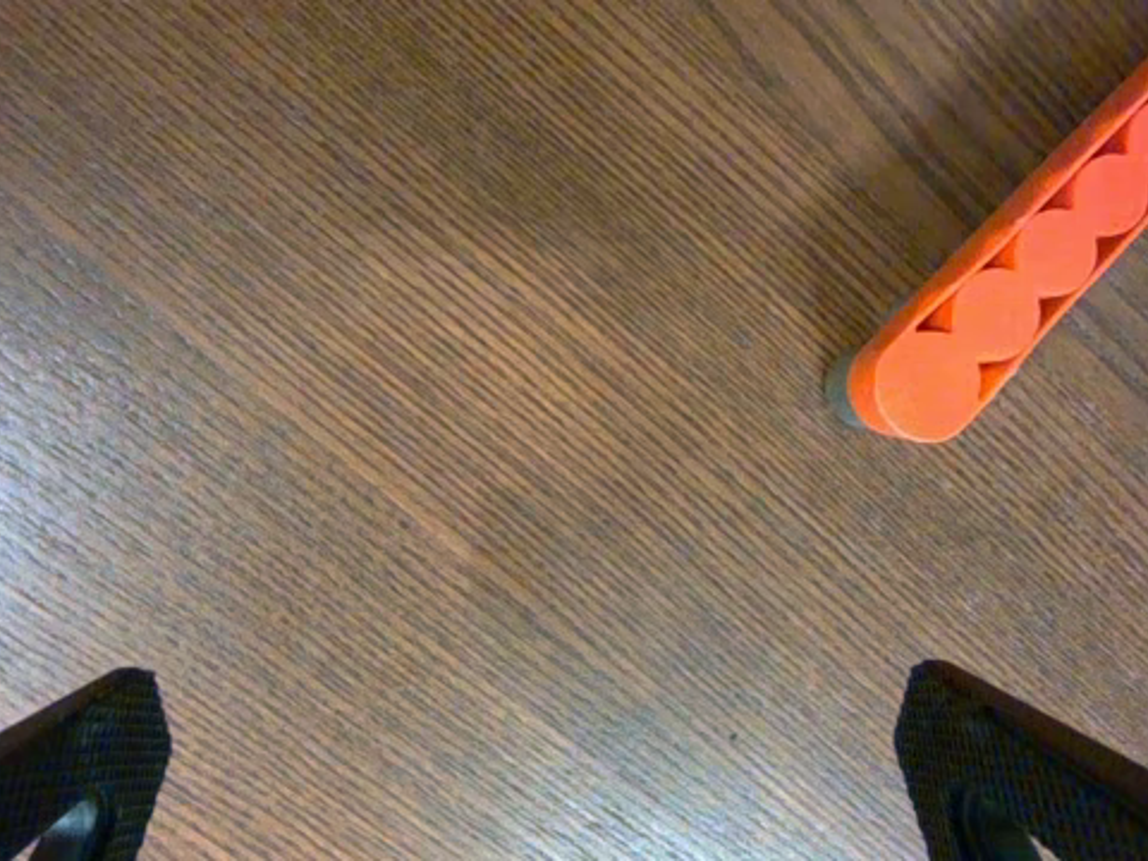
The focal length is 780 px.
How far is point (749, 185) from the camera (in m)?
0.14
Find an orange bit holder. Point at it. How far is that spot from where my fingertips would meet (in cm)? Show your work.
Where the fingertips would meet: at (530, 707), depth ≈ 9.5 cm
Orange bit holder: at (914, 383), depth ≈ 12.5 cm
Forward = object depth - fingertip depth = 12.5 - 9.5 = 3.0 cm
Right of the fingertips ≈ 6.2 cm
Down from the fingertips ≈ -4.2 cm
Total distance = √(forward² + right² + down²) = √(3.0² + 6.2² + (-4.2)²) = 8.1 cm
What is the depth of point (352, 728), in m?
0.14
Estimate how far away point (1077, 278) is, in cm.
12.6
